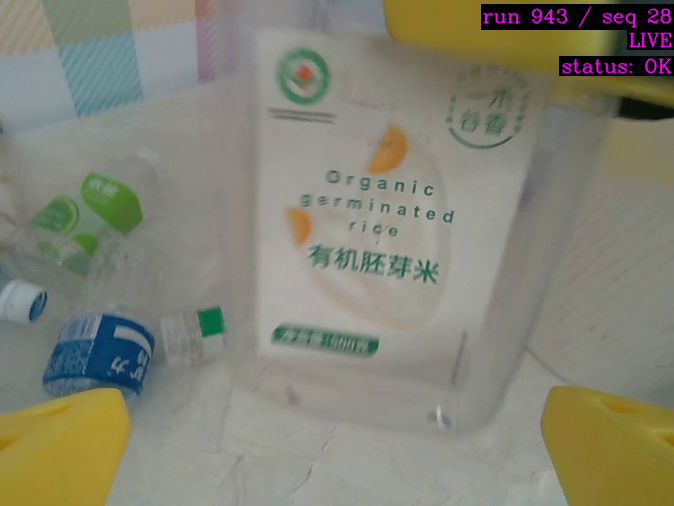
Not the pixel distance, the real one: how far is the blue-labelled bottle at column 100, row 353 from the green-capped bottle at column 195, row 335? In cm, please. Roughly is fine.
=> Taking depth into account, the blue-labelled bottle at column 100, row 353 and the green-capped bottle at column 195, row 335 are 6 centimeters apart.
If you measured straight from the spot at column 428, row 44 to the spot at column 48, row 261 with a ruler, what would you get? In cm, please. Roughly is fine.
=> The segment joining the spot at column 428, row 44 and the spot at column 48, row 261 has a length of 36 centimeters.
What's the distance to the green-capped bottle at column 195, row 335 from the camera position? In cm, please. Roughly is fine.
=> The distance between the lens and the green-capped bottle at column 195, row 335 is 31 centimeters.
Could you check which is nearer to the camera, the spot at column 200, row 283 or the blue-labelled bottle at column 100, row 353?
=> The spot at column 200, row 283 and the blue-labelled bottle at column 100, row 353 differ in depth, and the closer of them is the blue-labelled bottle at column 100, row 353.
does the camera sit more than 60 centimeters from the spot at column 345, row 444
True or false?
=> false
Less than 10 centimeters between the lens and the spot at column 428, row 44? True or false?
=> true
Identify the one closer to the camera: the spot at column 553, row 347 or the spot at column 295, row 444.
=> Of the spot at column 553, row 347 and the spot at column 295, row 444, the lower depth value goes to the spot at column 295, row 444.
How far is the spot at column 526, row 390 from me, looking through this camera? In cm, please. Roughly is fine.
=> Seen from the camera, the spot at column 526, row 390 lies at a depth of 40 centimeters.
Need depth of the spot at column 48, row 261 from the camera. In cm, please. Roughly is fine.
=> The camera sees the spot at column 48, row 261 at a depth of 33 centimeters.
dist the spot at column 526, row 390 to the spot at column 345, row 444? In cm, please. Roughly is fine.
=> The 3D distance between the spot at column 526, row 390 and the spot at column 345, row 444 comes to 19 centimeters.
